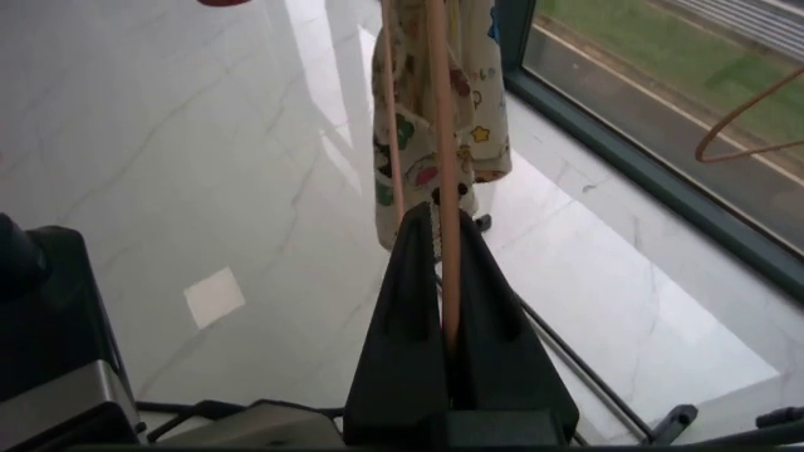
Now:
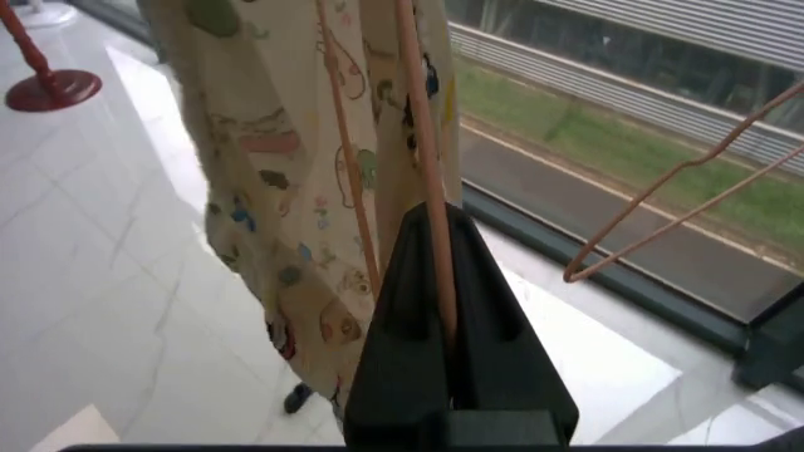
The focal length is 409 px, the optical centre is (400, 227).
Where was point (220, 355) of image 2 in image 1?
[336, 237]
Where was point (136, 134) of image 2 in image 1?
[294, 36]
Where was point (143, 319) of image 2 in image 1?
[281, 194]
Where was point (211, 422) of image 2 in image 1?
[322, 286]
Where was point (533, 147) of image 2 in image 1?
[687, 99]
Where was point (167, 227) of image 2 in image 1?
[309, 122]
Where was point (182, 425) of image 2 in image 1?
[300, 282]
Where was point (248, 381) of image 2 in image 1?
[355, 262]
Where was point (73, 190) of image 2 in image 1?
[240, 77]
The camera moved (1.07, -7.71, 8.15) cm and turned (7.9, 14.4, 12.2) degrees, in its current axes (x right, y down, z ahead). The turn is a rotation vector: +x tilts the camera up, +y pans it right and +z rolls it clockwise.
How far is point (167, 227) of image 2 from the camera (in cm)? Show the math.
Same point in image 1: (309, 122)
Lens distortion: small
Corrected for the turn = (309, 122) rotated by (-7.9, -14.4, -12.2) degrees = (180, 207)
Parallax in y = 207 − 227 = -20 px
Pixels from centre = 207 − 227 = -20 px
Depth = (focal length × move down − pixels from centre × move ahead) / parallax = (409 × (-7.71) − (-20) × 8.15) / (-20) = (-3153.39 − (-163)) / (-20) = -2990.39 / (-20) = 149.5 cm
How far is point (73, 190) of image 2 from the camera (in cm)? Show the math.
Same point in image 1: (240, 77)
Lens distortion: small
Corrected for the turn = (240, 77) rotated by (-7.9, -14.4, -12.2) degrees = (88, 173)
Parallax in y = 173 − 190 = -17 px
Pixels from centre = 173 − 227 = -54 px
Depth = (focal length × move down − pixels from centre × move ahead) / parallax = (409 × (-7.71) − (-54) × 8.15) / (-17) = (-3153.39 − (-440.1)) / (-17) = -2713.29 / (-17) = 159.6 cm
